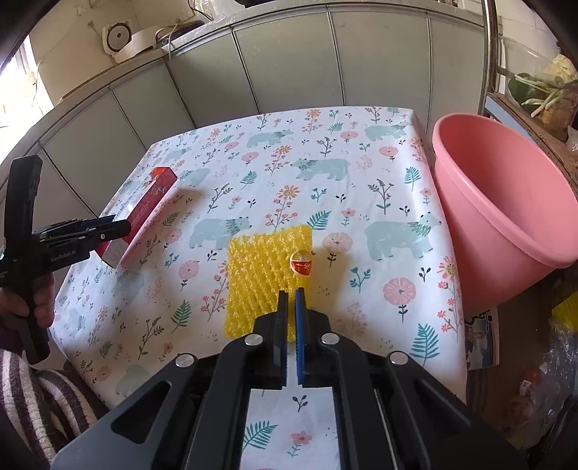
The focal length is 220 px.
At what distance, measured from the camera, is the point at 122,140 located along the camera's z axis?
0.613m

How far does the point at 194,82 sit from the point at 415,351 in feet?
3.949

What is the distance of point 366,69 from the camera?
671mm

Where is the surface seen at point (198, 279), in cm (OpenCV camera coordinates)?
(-8.0, 3.6, 18.0)

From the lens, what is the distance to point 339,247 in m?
0.169

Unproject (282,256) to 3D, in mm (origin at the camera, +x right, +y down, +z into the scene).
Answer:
(-5, 12, 147)

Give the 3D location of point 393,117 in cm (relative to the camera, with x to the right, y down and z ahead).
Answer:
(14.9, -17.5, 26.2)

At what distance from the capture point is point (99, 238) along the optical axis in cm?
16.4

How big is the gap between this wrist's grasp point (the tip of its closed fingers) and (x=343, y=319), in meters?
0.038

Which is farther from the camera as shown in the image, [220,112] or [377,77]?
[220,112]

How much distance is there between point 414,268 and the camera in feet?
0.466

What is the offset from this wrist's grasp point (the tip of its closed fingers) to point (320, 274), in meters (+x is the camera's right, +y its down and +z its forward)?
(0.021, -0.010, 0.030)

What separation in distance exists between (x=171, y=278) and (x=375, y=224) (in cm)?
18.9

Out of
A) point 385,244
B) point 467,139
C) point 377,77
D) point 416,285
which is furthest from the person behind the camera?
point 377,77

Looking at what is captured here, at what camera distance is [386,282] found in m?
0.143

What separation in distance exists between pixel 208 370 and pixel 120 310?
185 millimetres

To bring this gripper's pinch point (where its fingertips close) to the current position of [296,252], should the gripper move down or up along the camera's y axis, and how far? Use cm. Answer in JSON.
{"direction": "up", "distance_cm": 2.8}

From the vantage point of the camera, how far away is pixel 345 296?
14.4cm

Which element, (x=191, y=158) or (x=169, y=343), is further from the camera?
(x=191, y=158)

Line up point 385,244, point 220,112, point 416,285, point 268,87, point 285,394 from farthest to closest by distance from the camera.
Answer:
point 220,112 > point 268,87 > point 385,244 > point 416,285 > point 285,394

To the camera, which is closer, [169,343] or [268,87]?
[169,343]

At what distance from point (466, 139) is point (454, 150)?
0.032 m

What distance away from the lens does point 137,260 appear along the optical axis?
213 millimetres

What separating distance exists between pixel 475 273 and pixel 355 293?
0.455 ft

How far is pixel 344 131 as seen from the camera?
0.885 feet

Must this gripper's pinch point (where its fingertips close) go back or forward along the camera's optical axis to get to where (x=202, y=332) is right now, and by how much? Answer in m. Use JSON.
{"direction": "forward", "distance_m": 0.019}

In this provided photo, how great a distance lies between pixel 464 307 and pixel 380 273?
0.612ft
